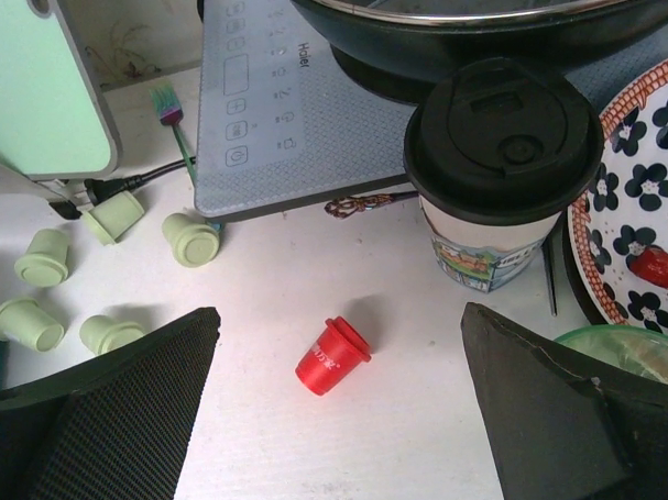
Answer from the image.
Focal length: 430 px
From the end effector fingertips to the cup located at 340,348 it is 111 mm.
